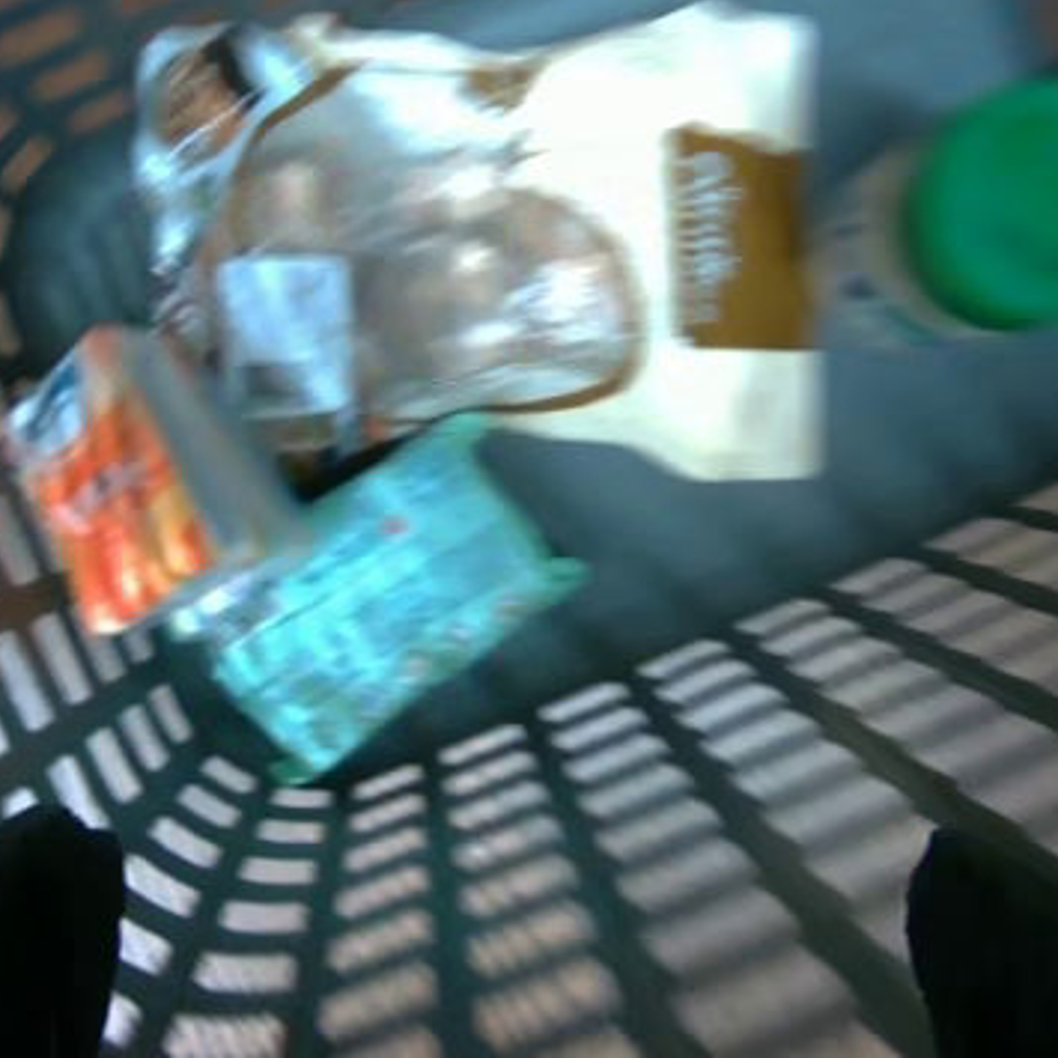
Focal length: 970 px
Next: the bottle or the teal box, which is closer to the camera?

bottle

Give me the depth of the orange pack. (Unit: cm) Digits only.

26.2

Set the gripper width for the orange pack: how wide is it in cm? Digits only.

5.8

